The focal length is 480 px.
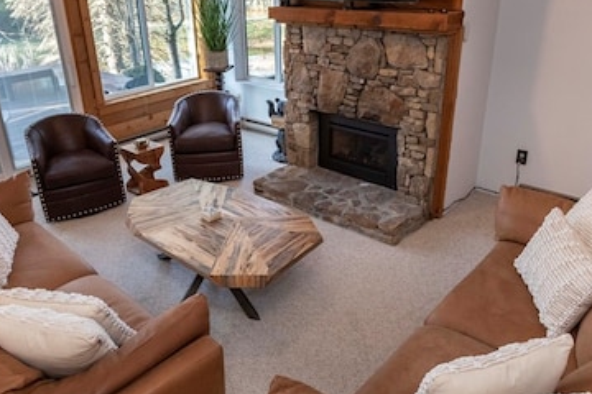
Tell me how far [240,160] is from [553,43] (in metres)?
2.67

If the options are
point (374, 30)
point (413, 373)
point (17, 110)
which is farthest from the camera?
point (17, 110)

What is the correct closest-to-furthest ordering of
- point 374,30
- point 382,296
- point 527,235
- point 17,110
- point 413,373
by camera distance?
1. point 413,373
2. point 527,235
3. point 382,296
4. point 374,30
5. point 17,110

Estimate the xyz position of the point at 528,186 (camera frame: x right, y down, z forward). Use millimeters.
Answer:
(1902, -98, 4062)

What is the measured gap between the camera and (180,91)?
581 cm

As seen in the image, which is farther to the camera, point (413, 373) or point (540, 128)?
point (540, 128)

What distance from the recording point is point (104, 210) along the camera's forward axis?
4014 mm

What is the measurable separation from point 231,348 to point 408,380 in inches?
44.5

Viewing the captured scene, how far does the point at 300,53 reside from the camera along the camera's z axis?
164 inches

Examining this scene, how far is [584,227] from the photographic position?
2.14 metres

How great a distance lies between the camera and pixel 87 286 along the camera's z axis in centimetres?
236

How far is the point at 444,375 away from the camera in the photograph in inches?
55.0

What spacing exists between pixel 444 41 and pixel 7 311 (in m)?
3.04

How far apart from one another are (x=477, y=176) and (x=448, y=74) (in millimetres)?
1211

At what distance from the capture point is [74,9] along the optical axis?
4.53 metres

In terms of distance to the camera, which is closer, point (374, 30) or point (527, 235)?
point (527, 235)

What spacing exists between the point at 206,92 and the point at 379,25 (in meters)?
1.88

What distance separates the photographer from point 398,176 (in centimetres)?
395

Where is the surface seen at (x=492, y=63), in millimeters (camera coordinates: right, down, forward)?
(1557, -1077, 3865)

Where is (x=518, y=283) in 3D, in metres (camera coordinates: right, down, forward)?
(1.03, 0.40, 2.31)

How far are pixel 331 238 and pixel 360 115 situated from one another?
3.59ft

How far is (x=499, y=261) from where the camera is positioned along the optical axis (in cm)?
248

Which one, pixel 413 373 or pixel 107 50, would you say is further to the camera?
pixel 107 50
